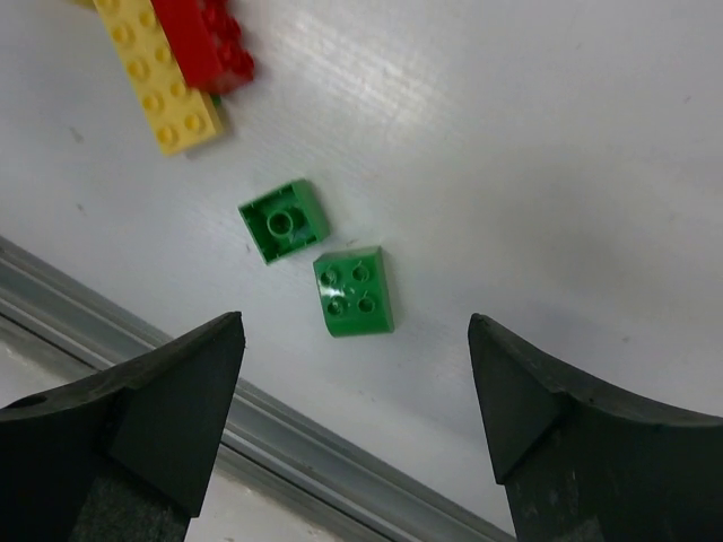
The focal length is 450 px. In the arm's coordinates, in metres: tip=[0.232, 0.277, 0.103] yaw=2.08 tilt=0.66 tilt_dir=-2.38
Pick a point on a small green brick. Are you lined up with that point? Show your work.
Small green brick: pixel (350, 277)
Going straight down, the gripper lands at: (393, 267)
Gap right in the image ≈ -0.018 m
Gap up in the image ≈ -0.001 m
Image right, in the arm's axes = (cos(yaw), sin(yaw)) = (cos(2.08), sin(2.08)) = (-0.487, 0.873)
Image up, in the arm's axes = (-sin(yaw), cos(yaw)) = (-0.873, -0.487)
Move = gap right · image right + gap up · image up = -0.018 · (-0.487, 0.873) + (-0.001) · (-0.873, -0.487) = (0.010, -0.015) m
New position = tip + move = (0.232, 0.277) + (0.010, -0.015) = (0.242, 0.262) m
Length of the move = √(0.010² + (-0.015)²) = 0.018 m
Lined up (within 0.02 m)? 0.018 < 0.02, so yes
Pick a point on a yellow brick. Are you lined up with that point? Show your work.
Yellow brick: pixel (182, 115)
Going straight down, the gripper lands at: (393, 267)
Gap right in the image ≈ -0.097 m
Gap up in the image ≈ 0.075 m
Image right, in the arm's axes = (cos(yaw), sin(yaw)) = (cos(2.08), sin(2.08)) = (-0.487, 0.873)
Image up, in the arm's axes = (-sin(yaw), cos(yaw)) = (-0.873, -0.487)
Move = gap right · image right + gap up · image up = -0.097 · (-0.487, 0.873) + 0.075 · (-0.873, -0.487) = (-0.018, -0.121) m
New position = tip + move = (0.232, 0.277) + (-0.018, -0.121) = (0.214, 0.156) m
Length of the move = √((-0.018)² + (-0.121)²) = 0.122 m
Lined up (within 0.02 m)? 0.122 ≥ 0.02, so no
